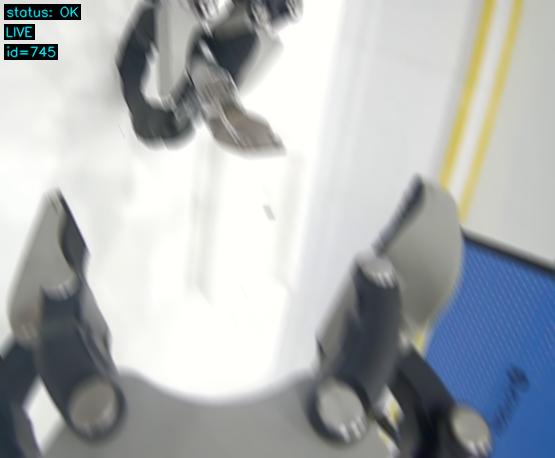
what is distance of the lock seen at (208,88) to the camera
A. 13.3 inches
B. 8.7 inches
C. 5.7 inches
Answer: C
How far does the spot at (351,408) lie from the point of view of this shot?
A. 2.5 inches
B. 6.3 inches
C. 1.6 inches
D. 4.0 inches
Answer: A
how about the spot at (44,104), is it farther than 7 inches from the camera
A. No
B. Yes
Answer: B
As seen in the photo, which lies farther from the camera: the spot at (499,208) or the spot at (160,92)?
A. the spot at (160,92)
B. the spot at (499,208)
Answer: B
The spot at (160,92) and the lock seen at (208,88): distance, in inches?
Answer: 1.1 inches.
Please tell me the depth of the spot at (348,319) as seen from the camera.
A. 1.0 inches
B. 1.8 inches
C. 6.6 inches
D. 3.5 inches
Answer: D
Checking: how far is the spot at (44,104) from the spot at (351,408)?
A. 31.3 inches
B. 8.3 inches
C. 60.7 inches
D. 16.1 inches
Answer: D
